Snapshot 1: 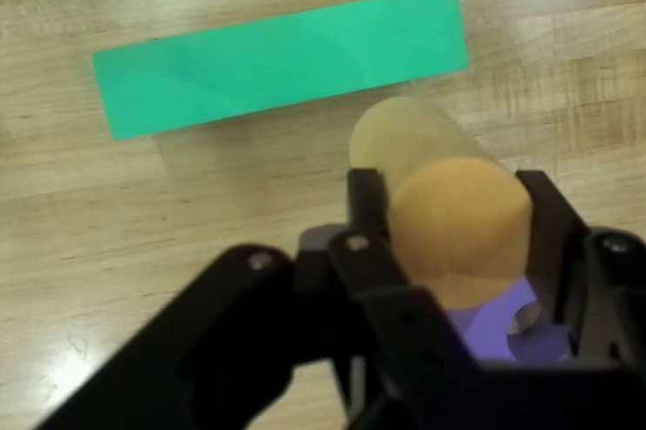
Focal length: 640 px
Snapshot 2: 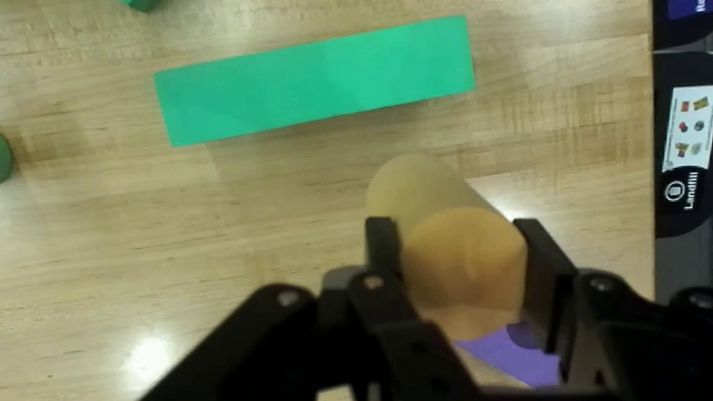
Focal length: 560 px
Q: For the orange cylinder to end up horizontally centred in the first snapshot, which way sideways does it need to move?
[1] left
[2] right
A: [1] left
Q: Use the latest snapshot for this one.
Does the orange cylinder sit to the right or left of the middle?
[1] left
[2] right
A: [2] right
